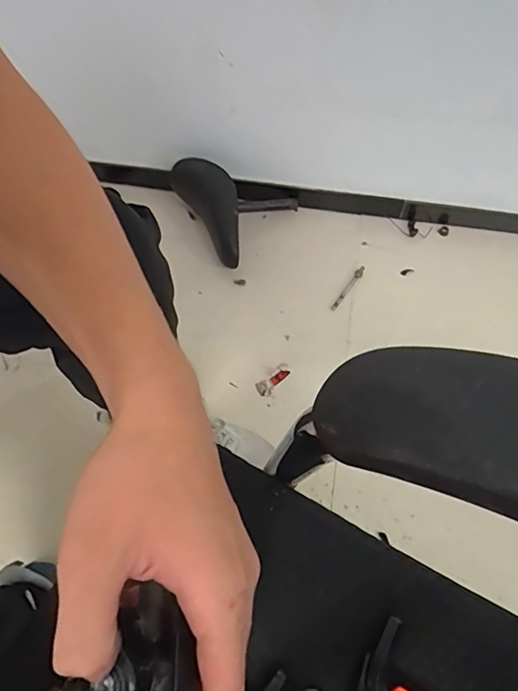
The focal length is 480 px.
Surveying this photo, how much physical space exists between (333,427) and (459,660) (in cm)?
20.5

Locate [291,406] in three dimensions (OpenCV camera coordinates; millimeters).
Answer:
(57, 102, 799)

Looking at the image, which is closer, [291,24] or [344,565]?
[344,565]

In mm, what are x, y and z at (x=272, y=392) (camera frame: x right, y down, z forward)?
(26, 81, 818)

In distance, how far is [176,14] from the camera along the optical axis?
77.0 cm

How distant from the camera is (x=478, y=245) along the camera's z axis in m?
0.968

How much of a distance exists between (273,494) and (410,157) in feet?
2.525

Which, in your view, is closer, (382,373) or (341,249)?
(382,373)

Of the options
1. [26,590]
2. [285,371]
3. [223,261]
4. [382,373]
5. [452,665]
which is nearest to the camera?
[382,373]

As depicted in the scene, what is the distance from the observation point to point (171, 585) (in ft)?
0.607

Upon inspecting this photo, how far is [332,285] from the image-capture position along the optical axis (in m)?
0.913

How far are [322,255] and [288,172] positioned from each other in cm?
16.5

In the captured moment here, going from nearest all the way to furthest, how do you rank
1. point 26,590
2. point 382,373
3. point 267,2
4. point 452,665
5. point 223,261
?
point 382,373 → point 452,665 → point 26,590 → point 267,2 → point 223,261

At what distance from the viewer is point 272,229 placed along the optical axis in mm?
977

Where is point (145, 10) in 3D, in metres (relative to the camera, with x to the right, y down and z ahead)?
(-0.173, -0.518, 0.791)

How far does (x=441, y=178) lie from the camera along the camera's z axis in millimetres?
930

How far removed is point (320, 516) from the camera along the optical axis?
1.006ft

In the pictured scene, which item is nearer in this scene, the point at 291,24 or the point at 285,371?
the point at 291,24

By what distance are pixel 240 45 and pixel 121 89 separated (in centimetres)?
26.4

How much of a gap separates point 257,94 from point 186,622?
2.686ft

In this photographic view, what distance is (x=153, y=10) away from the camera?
781mm

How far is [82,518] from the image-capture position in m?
0.179

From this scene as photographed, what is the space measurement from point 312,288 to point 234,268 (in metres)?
0.153
